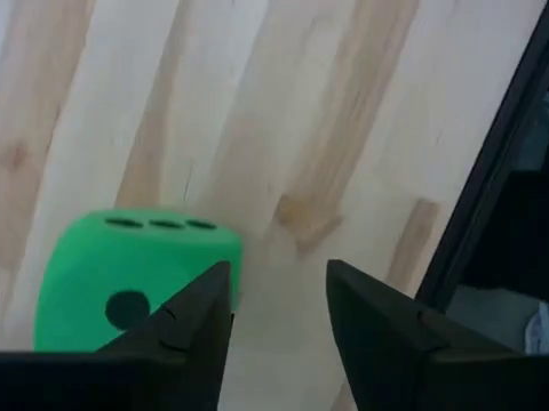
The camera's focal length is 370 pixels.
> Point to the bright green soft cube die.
136,280
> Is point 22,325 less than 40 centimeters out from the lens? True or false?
True
